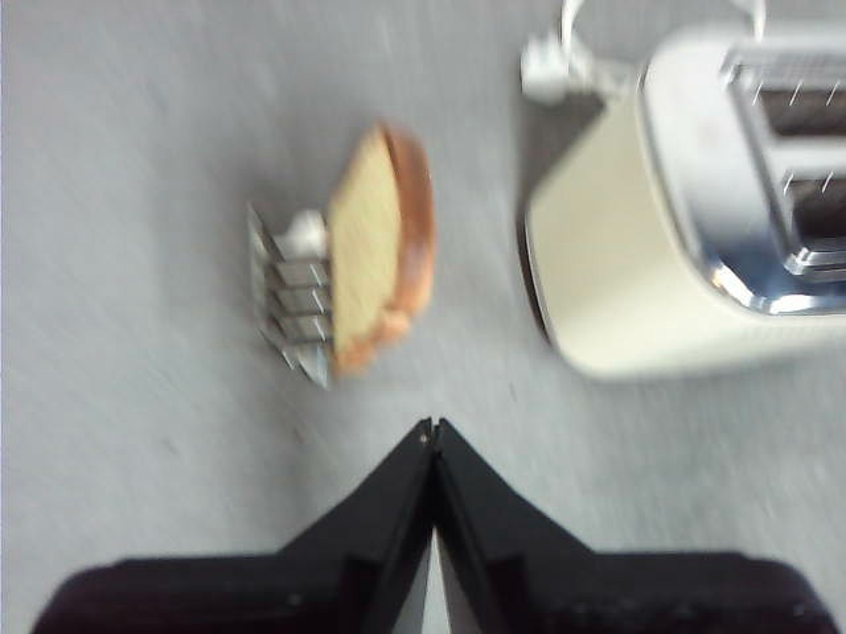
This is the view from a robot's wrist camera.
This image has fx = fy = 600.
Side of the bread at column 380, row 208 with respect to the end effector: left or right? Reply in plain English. Left.
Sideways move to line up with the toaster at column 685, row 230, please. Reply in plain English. Should be 0.112 m right.
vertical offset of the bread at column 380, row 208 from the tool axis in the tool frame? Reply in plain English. Estimate: 0.015 m up.
